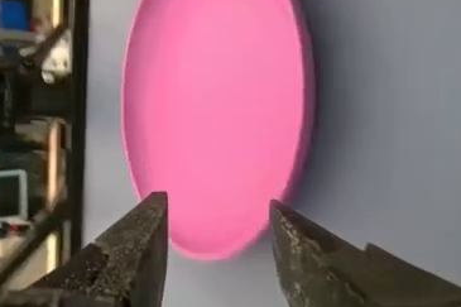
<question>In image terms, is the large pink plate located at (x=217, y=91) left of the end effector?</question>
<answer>no</answer>
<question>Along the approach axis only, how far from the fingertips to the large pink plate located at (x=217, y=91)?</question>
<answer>159mm</answer>
